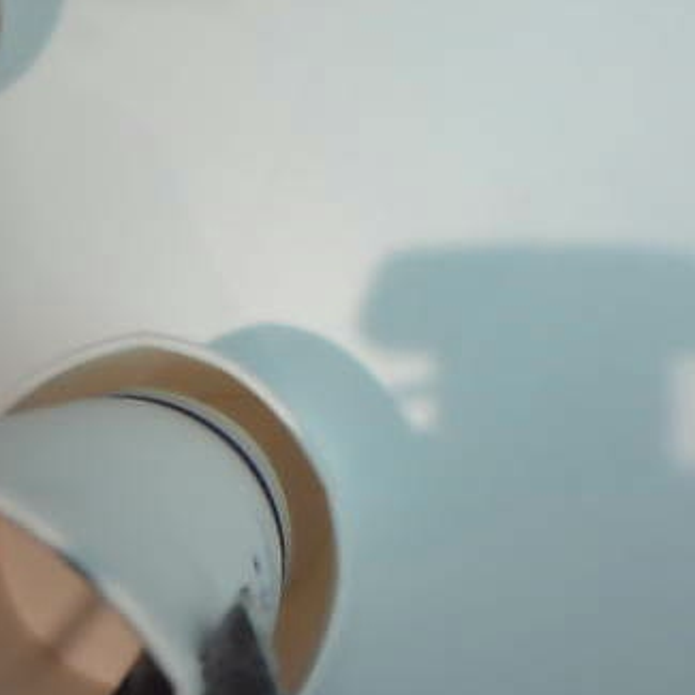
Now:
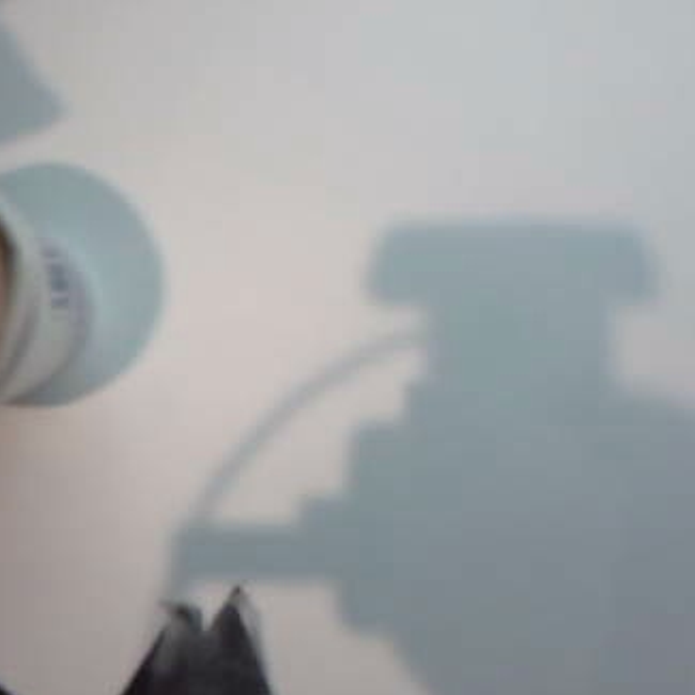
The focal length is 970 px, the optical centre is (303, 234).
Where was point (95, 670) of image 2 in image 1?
out of view
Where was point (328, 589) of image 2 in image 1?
out of view
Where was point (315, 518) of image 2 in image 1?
out of view
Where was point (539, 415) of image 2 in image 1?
out of view
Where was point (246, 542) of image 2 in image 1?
out of view
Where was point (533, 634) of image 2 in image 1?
out of view
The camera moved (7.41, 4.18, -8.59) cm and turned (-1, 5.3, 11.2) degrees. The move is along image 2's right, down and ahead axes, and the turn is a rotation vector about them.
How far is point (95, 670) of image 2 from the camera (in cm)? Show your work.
Match in image 1: out of view, so can't triangulate
Estimated depth ~ 32.0 cm
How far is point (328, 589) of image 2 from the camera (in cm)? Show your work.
Match in image 1: out of view, so can't triangulate
Estimated depth ~ 31.8 cm
